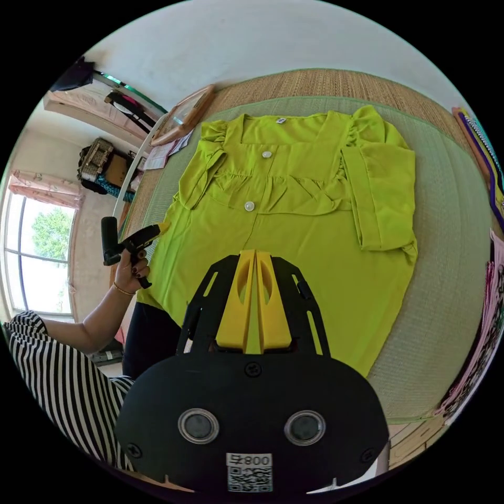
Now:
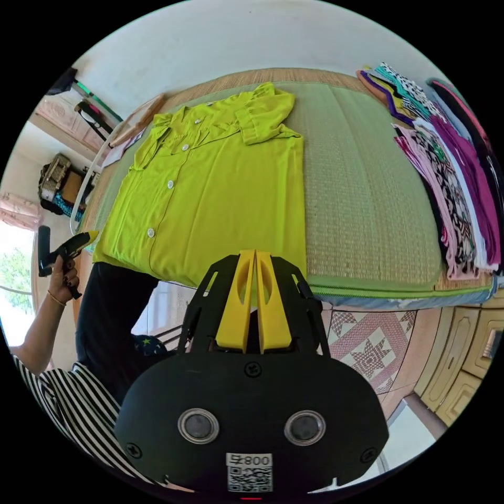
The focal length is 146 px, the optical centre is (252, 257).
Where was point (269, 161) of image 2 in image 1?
[362, 301]
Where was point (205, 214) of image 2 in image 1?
hidden
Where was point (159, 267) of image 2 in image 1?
hidden
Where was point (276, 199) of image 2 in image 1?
[349, 356]
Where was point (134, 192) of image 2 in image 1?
[182, 242]
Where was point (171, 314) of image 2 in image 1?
hidden
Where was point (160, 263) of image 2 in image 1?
hidden
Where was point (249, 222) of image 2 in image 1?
hidden
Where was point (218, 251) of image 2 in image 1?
hidden
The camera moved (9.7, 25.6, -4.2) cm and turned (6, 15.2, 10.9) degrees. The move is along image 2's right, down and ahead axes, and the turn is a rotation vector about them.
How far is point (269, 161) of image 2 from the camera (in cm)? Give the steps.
Same point in image 1: (362, 301)
Lens distortion: too large to triangulate
Estimated depth ≈ 26.3 cm
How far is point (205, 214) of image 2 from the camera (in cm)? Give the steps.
Same point in image 1: hidden, so can't triangulate
Estimated depth ≈ 27.1 cm
